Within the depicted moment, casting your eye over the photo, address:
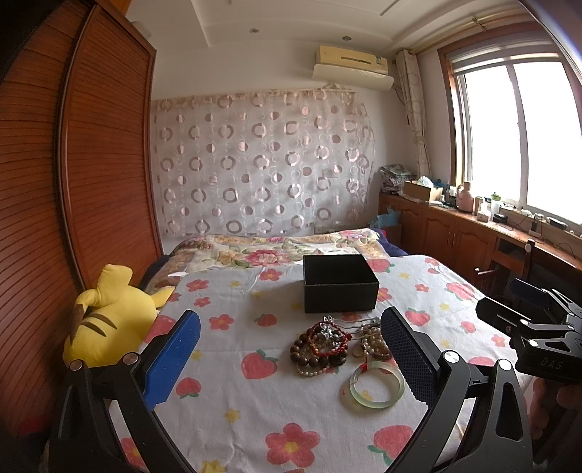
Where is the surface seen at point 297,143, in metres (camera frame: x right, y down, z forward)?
(0.064, -1.030, 2.039)

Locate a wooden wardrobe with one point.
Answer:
(91, 164)

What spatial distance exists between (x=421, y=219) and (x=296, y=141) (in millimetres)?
1377

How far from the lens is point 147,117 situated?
0.963 meters

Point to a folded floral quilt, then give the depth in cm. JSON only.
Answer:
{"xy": [276, 247], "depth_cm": 142.7}

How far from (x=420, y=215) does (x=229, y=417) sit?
78.11 inches

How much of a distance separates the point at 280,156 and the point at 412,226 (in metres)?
1.421

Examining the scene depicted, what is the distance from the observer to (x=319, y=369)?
0.846 feet

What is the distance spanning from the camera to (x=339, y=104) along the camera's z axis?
1938 mm

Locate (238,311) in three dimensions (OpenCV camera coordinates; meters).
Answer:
(-0.095, 0.116, 0.385)

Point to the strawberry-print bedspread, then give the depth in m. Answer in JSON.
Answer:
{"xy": [255, 408], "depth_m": 0.205}

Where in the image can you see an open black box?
(340, 283)

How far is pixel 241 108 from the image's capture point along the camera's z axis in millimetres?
1841

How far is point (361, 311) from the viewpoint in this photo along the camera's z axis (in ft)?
1.220

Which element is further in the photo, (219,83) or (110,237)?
(219,83)

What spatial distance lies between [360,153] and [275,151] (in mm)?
889

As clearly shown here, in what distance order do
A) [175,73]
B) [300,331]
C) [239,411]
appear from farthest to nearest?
[175,73] → [300,331] → [239,411]

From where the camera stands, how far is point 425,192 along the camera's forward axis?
64.71 inches

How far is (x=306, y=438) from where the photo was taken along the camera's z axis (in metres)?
0.166

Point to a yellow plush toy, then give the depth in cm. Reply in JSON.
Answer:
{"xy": [109, 328], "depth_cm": 42.4}

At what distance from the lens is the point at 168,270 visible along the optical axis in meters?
1.024

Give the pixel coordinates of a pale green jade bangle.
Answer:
[377,386]

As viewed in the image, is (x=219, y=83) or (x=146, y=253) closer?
(x=146, y=253)
